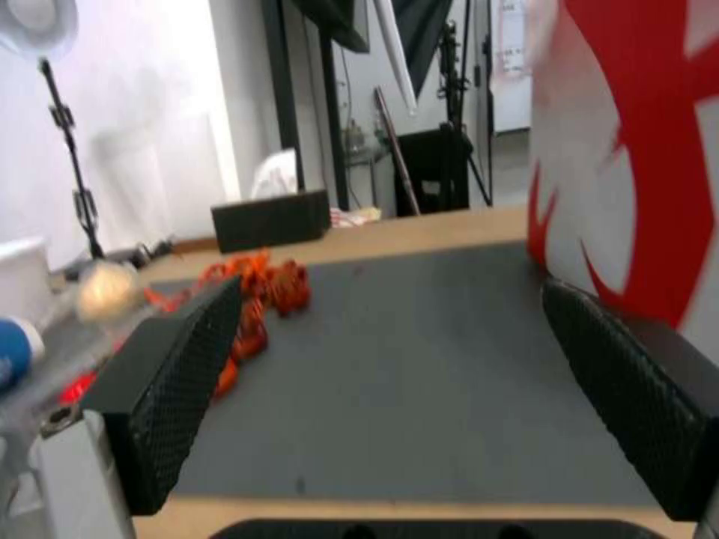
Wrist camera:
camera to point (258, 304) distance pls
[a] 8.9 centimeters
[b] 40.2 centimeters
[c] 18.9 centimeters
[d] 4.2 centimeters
[b] 40.2 centimeters
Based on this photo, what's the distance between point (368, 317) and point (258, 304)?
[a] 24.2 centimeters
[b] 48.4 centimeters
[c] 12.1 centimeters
[c] 12.1 centimeters
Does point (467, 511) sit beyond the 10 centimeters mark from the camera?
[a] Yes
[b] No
[a] Yes
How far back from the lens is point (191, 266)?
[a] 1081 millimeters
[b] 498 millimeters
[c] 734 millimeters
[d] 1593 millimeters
[c] 734 millimeters
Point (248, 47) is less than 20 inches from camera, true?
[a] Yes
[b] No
[b] No
